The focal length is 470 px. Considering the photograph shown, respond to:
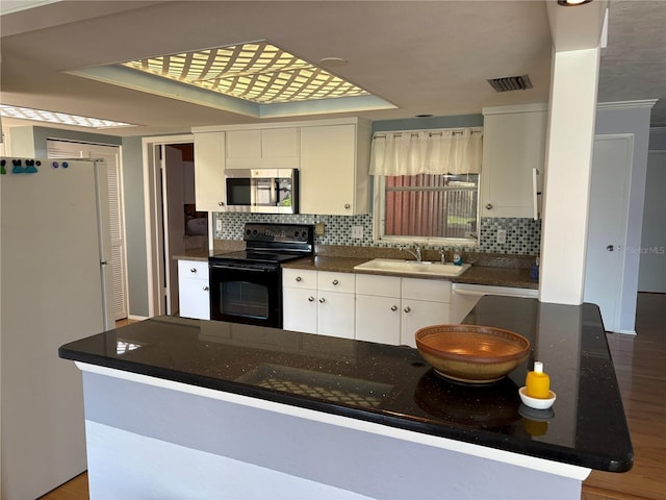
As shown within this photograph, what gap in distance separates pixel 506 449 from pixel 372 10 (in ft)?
4.75

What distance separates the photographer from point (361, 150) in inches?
159

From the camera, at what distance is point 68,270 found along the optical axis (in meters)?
2.54

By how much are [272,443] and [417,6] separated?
1.48m

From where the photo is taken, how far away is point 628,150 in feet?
14.1

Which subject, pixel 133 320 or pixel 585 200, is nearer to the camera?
pixel 585 200

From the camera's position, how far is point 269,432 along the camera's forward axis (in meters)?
1.29

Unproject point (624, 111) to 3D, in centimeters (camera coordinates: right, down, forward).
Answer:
(260, -123, 422)

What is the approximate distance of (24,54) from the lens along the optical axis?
2.20m

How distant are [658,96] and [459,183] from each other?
177 cm

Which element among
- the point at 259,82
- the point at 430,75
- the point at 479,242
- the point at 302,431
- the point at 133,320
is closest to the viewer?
the point at 302,431

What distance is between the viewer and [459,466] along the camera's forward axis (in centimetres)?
107

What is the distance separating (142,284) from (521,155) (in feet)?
13.8

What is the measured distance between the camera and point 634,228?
4.53 meters

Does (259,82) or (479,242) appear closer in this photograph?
(259,82)

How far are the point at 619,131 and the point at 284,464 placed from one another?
4.36 m

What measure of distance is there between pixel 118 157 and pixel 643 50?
194 inches

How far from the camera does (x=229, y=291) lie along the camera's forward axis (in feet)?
13.7

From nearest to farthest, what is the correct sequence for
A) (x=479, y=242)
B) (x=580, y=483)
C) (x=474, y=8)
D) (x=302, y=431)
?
(x=580, y=483)
(x=302, y=431)
(x=474, y=8)
(x=479, y=242)

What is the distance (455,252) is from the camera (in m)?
4.00

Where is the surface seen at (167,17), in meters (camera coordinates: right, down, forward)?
(-0.61, -0.85, 1.73)

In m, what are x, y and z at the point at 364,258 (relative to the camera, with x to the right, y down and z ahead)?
(0.29, 0.08, 4.30)
